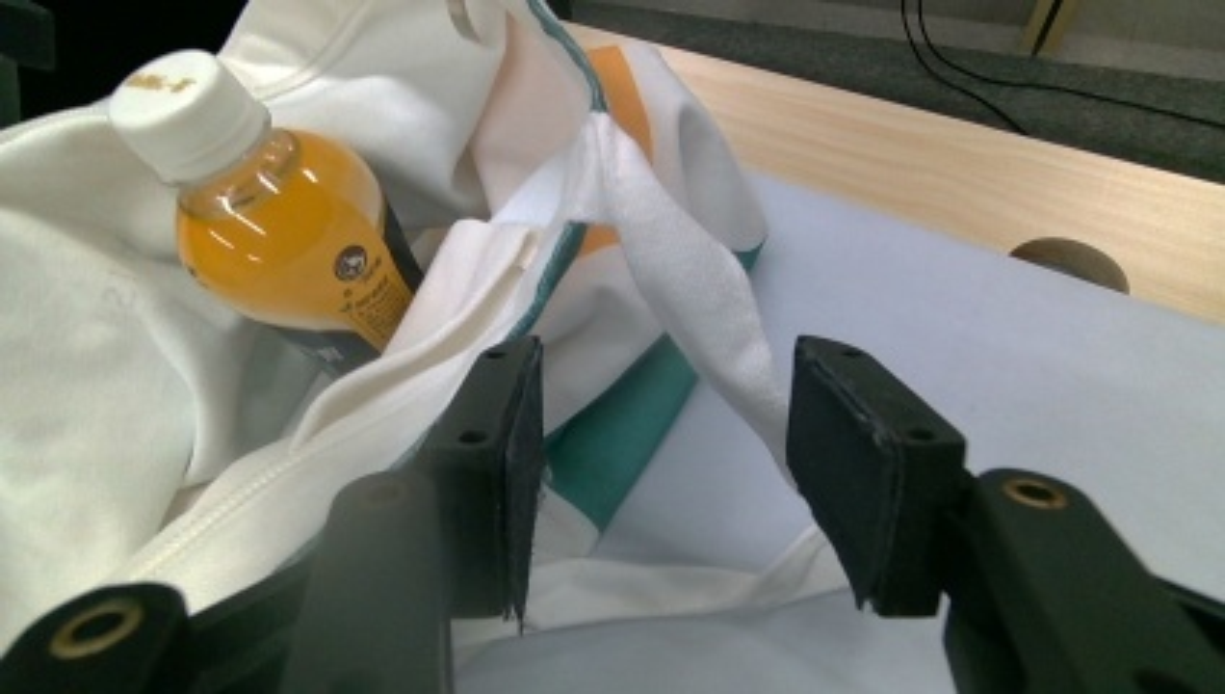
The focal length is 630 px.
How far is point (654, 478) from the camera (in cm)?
24.9
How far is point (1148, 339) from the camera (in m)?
0.244
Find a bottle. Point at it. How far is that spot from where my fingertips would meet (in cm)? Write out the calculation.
Where the fingertips would meet: at (660, 394), depth ≈ 11.2 cm
Bottle: at (290, 238), depth ≈ 17.0 cm
Ahead = object depth − fingertip depth = 17.0 − 11.2 = 5.8 cm
Right of the fingertips ≈ -9.6 cm
Down from the fingertips ≈ -3.8 cm
Distance = √(ahead² + right² + down²) = √(5.8² + (-9.6)² + (-3.8)²) = 11.8 cm
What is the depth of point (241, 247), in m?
0.168
